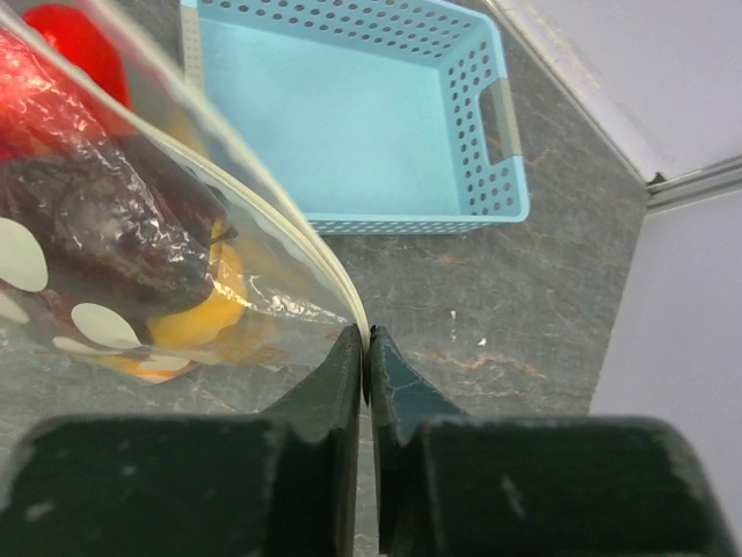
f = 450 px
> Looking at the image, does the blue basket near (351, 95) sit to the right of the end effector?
No
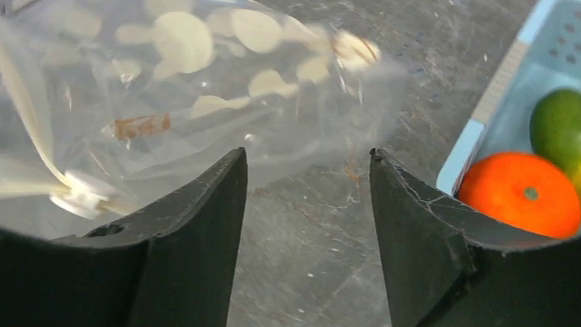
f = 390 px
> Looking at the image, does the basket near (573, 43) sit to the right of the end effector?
Yes
